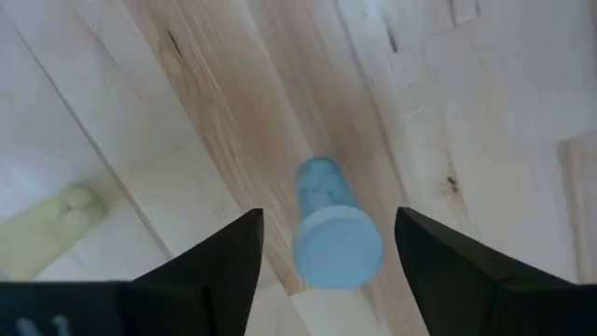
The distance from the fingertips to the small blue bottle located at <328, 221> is 28 mm.
